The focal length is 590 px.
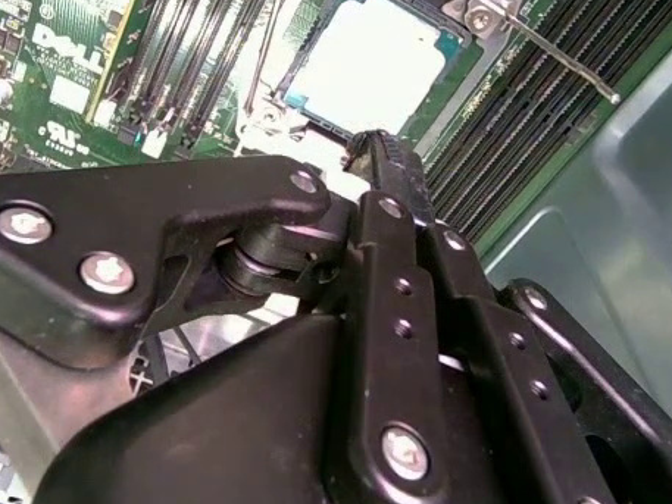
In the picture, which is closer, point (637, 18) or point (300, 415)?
point (300, 415)

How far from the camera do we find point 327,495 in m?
0.066

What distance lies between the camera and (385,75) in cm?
20.6

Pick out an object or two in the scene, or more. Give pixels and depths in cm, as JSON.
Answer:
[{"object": "cpu", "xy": [362, 65], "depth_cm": 20.4}]

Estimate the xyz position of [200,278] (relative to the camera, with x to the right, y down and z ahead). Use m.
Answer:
(-0.026, 0.005, 0.111)

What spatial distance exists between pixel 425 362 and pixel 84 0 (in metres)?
0.188

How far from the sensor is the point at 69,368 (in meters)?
0.073

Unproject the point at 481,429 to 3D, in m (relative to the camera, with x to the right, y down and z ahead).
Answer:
(0.021, 0.026, 0.086)

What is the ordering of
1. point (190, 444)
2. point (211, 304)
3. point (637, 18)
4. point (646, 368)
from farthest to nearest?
point (637, 18)
point (646, 368)
point (211, 304)
point (190, 444)

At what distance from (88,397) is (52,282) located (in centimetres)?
1.5

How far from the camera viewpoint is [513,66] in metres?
0.211

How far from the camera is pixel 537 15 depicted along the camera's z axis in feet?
0.655

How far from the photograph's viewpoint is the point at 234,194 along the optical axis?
4.00 inches

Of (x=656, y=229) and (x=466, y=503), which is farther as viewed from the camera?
(x=656, y=229)

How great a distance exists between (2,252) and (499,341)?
72 mm

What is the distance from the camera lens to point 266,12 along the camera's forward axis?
0.200m

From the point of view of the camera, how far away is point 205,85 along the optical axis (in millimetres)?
217

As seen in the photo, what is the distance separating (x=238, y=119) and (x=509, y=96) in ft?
0.344
